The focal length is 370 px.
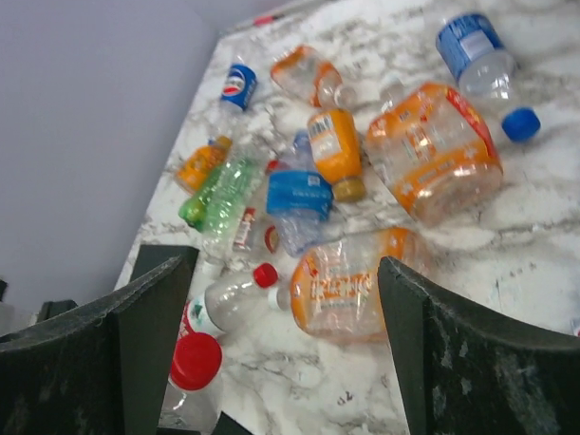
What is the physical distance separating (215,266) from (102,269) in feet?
1.20

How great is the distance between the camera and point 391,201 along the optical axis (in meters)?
0.46

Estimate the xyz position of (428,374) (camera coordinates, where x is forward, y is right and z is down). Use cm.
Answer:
(9.2, 3.5, 3.9)

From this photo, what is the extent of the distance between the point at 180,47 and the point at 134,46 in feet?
0.39

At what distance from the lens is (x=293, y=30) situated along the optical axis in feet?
2.38

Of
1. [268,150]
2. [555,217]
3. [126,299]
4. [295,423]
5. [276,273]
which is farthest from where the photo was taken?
[268,150]

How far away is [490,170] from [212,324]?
0.39 metres

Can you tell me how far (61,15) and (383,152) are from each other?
682 millimetres

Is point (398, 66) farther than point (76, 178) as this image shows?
No

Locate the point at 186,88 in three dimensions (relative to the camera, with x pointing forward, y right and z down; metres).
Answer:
(0.910, -0.253, -0.315)

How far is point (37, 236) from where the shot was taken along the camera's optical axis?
2.338 feet

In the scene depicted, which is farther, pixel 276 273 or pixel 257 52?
pixel 257 52

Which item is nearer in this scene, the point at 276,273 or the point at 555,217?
the point at 555,217

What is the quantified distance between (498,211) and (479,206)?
1.9 cm

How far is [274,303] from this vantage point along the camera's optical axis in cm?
45.4

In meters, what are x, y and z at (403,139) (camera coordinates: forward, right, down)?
(0.428, 0.132, -0.091)

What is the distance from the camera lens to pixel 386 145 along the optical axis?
43.9 cm

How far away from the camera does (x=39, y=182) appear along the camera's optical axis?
27.81 inches

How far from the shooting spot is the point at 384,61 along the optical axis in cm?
54.7

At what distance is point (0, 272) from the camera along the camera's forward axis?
26.62 inches

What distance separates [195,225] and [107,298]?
520mm

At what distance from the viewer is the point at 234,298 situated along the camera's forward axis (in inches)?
20.51

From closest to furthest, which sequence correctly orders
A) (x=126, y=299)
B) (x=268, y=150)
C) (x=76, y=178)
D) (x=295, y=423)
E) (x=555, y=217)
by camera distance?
(x=126, y=299), (x=555, y=217), (x=295, y=423), (x=268, y=150), (x=76, y=178)
